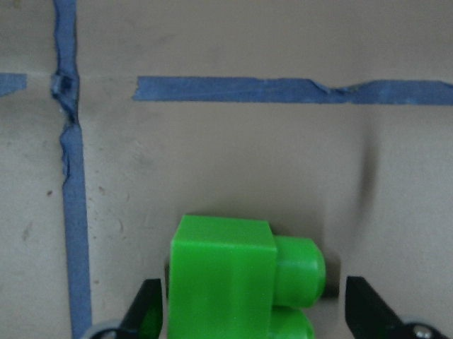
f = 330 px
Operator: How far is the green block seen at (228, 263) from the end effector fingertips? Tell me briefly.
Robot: Estimated at 5.3 cm.
